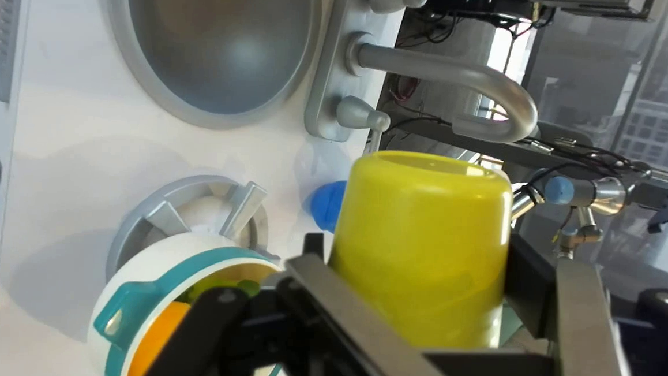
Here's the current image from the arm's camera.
What is the distance between the camera and the yellow cup at (421, 233)?
Answer:
11.9 centimeters
What depth would a depth sensor at the camera report for the sink at (223, 49)?
Answer:
30.4 centimeters
Q: distance between the sink at (223, 49) and the spot at pixel (642, 41)?
Answer:
335.6 centimeters
which of the spot at pixel (653, 296) and the spot at pixel (367, 21) does the camera see from farther away
Answer:
The spot at pixel (367, 21)
Which of the bench at (62, 96) and the spot at pixel (162, 96) is at the greater distance from the camera?
Answer:
The spot at pixel (162, 96)
Measure the straight-line distance from the yellow cup at (421, 233) to the spot at pixel (653, 296).
Answer:
6.6 centimeters
